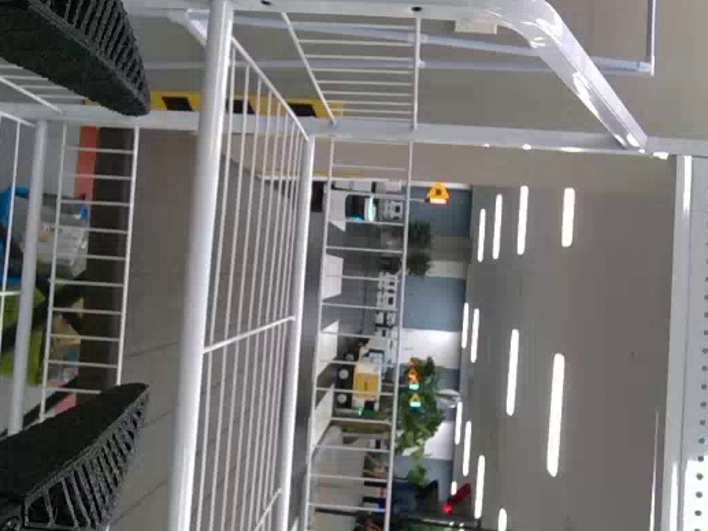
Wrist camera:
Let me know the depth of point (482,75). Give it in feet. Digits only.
4.9

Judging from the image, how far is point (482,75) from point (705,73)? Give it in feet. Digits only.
2.0

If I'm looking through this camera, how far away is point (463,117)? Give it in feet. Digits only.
4.9

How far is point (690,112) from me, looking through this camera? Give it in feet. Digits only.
4.7

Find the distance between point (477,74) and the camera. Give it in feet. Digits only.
4.9

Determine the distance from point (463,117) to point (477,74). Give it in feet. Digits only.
0.4

